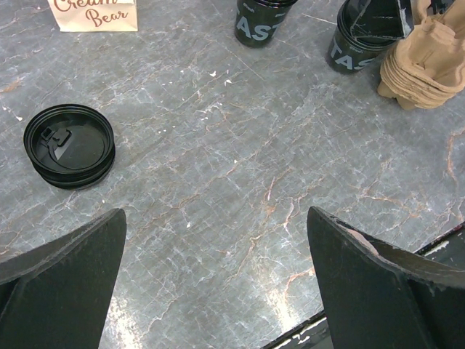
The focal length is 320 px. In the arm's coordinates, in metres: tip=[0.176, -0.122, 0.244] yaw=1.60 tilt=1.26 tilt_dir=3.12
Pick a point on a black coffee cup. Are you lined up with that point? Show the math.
Black coffee cup: at (251, 34)
Where the gripper would land, going straight down: (190, 264)
Gap right in the picture ≈ 0.081 m
Gap up in the picture ≈ 0.323 m
Picture right, in the arm's axes = (cos(yaw), sin(yaw)) = (cos(1.60), sin(1.60)) = (-0.029, 1.000)
Picture up, in the arm's axes = (-sin(yaw), cos(yaw)) = (-1.000, -0.029)
Move = gap right × picture right + gap up × picture up = 0.081 × (-0.029, 1.000) + 0.323 × (-1.000, -0.029) = (-0.325, 0.072) m
Goal = tip + move = (0.176, -0.122) + (-0.325, 0.072) = (-0.149, -0.050) m
Length of the move = √((-0.325)² + 0.072²) = 0.333 m
Lined up (within 0.02 m)? 0.333 ≥ 0.02, so no
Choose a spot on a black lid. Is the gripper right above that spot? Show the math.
Black lid: at (70, 147)
Where the gripper would land, going straight down: (190, 264)
Gap right in the picture ≈ -0.141 m
Gap up in the picture ≈ 0.124 m
Picture right, in the arm's axes = (cos(yaw), sin(yaw)) = (cos(1.60), sin(1.60)) = (-0.029, 1.000)
Picture up, in the arm's axes = (-sin(yaw), cos(yaw)) = (-1.000, -0.029)
Move = gap right × picture right + gap up × picture up = -0.141 × (-0.029, 1.000) + 0.124 × (-1.000, -0.029) = (-0.120, -0.145) m
Goal = tip + move = (0.176, -0.122) + (-0.120, -0.145) = (0.056, -0.267) m
Length of the move = √((-0.120)² + (-0.145)²) = 0.188 m
Lined up (within 0.02 m)? 0.188 ≥ 0.02, so no
